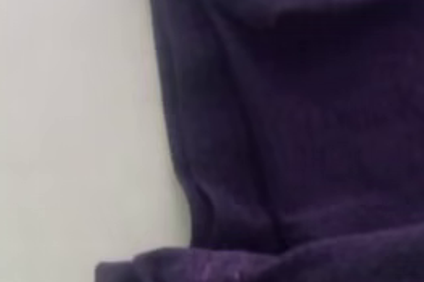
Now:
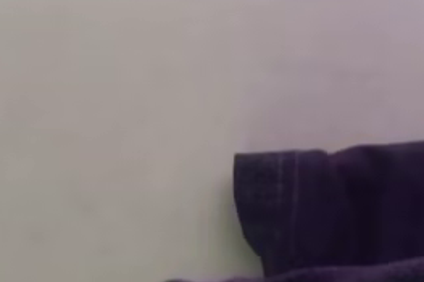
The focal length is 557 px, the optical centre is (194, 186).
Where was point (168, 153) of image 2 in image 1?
out of view
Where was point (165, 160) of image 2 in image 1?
out of view
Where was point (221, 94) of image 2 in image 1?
out of view
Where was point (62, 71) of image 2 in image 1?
out of view
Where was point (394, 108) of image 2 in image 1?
out of view
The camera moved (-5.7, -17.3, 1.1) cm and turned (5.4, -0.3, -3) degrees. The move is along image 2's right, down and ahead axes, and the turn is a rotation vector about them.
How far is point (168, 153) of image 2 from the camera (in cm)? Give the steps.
In image 1: out of view, so can't triangulate
Depth by eye ~ 23.6 cm
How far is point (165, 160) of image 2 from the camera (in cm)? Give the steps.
In image 1: out of view, so can't triangulate
Depth by eye ~ 23.6 cm
